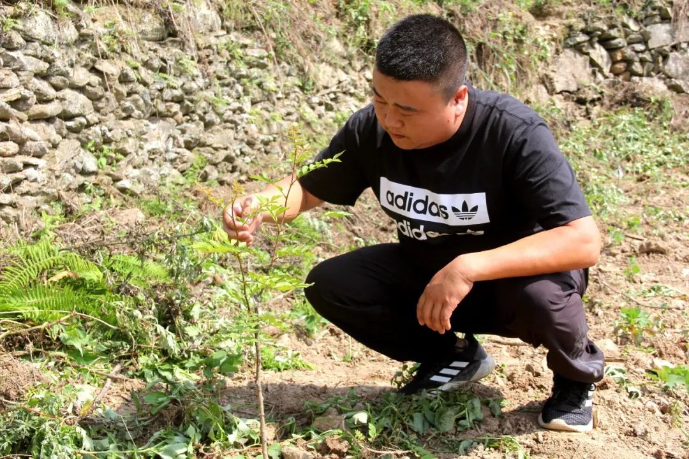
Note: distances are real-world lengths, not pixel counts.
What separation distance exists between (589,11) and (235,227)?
8004mm

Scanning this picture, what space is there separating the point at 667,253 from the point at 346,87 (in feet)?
10.4

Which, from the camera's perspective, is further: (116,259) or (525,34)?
(525,34)

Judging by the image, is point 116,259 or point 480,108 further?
point 116,259

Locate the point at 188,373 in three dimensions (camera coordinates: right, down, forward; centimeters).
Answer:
(-70, 65, 304)

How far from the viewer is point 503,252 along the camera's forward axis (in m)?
2.30

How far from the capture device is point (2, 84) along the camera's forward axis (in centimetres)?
365

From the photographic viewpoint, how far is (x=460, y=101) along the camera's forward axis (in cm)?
247

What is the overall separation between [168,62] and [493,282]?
10.4 ft

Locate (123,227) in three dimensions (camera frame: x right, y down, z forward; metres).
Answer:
(-1.34, -0.01, 4.08)

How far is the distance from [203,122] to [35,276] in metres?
2.17

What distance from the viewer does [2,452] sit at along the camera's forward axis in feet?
7.43

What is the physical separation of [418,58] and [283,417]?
1528 mm

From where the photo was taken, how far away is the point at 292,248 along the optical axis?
6.61 ft

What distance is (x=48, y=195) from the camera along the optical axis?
4.02m

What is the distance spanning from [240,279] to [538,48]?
5.93 m

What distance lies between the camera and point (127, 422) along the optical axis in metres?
2.61

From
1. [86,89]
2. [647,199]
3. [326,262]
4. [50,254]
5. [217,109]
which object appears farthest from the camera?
[647,199]

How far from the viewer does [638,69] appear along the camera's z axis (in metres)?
8.82

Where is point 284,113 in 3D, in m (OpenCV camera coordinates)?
(-0.51, -1.00, 5.81)

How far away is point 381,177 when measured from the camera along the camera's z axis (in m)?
2.78

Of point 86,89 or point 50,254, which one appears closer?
point 50,254

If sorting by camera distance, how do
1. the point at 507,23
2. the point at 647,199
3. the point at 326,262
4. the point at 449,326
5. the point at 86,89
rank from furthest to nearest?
the point at 507,23 → the point at 647,199 → the point at 86,89 → the point at 326,262 → the point at 449,326
